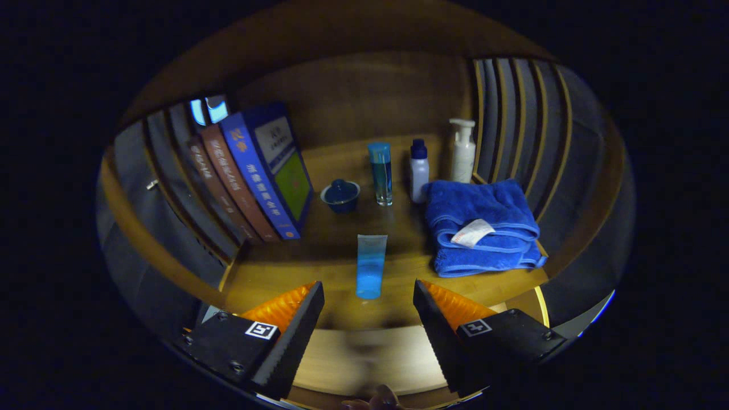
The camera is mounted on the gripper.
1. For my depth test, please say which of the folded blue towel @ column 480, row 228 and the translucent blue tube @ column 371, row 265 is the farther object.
The translucent blue tube.
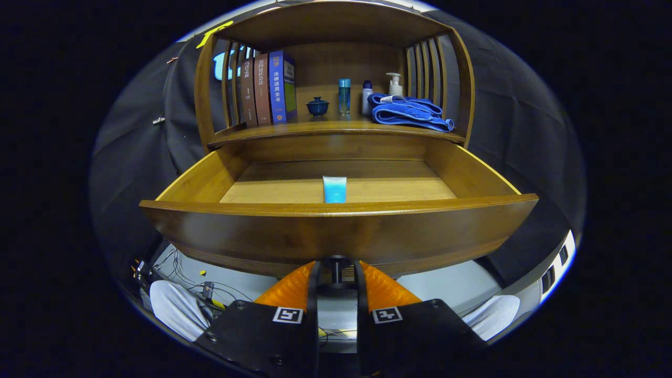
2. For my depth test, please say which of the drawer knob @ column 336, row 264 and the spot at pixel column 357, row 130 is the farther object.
The spot at pixel column 357, row 130.
